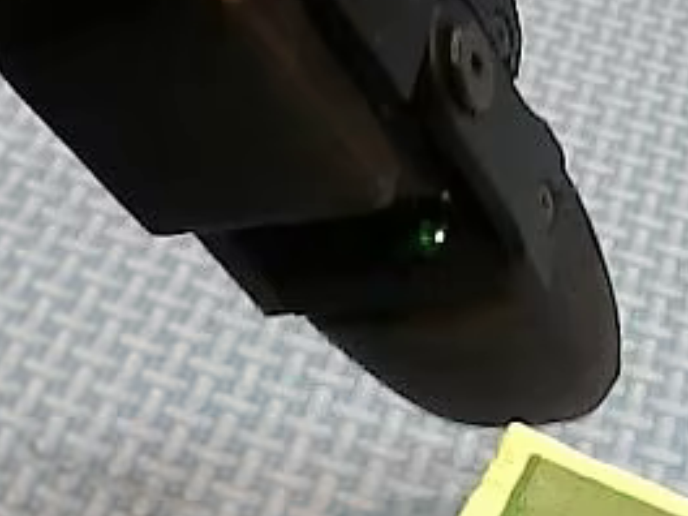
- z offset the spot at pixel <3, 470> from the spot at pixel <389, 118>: 5 cm
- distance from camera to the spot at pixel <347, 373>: 19 cm
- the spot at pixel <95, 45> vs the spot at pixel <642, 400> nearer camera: the spot at pixel <95, 45>
